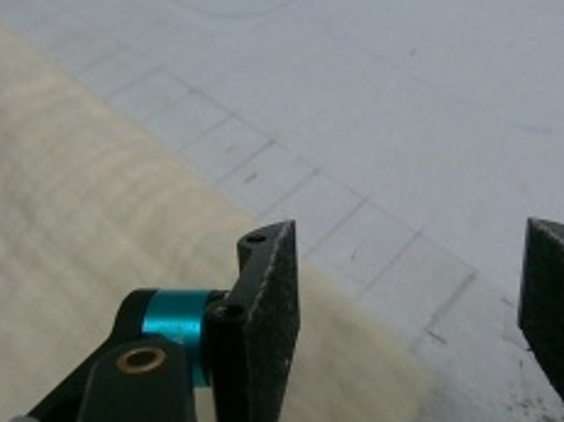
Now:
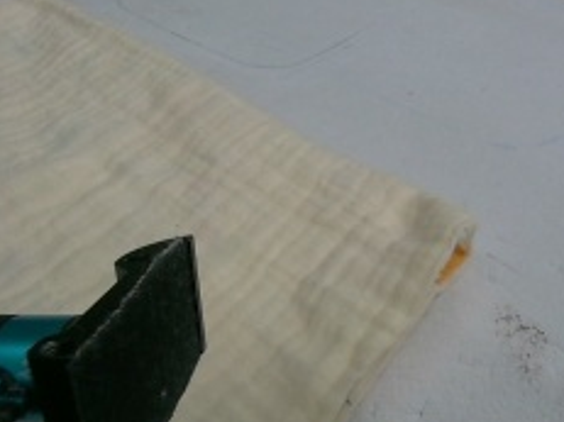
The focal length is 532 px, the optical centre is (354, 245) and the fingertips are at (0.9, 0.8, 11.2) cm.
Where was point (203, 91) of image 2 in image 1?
[138, 55]
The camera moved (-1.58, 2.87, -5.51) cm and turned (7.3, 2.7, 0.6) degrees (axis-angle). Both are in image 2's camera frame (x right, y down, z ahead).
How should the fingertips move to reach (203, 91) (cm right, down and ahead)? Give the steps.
In image 1: (138, 55)
Lens distortion: small
Without the rotation = (138, 55) rotated by (-7.3, -2.7, -0.6) degrees = (115, 128)
Disparity in x = 115 − 203 = -88 px
Pixels from centre = 115 − 354 = -239 px
Depth = (focal length × move right − pixels from centre × move ahead) ÷ disparity = (532 × (-1.58) − (-239) × (-5.51)) ÷ (-88) = (-840.56 − 1316.89) ÷ (-88) = -2157.45 ÷ (-88) = 24.5 cm
Right of the camera = (x − centre x) × depth ÷ focal length = (203 − 354) × 24.5 ÷ 532 = -7.0 cm
Down from the camera = (y − centre y) × depth ÷ focal length = (91 − 245) × 24.5 ÷ 532 = -7.1 cm
From the fingertips = (right, down, depth) − fingertips = (-7.0, -7.1, 24.5) − (0.9, 0.8, 11.2) = (-7.9, -7.9, 13.3) cm
Between the fingers? no
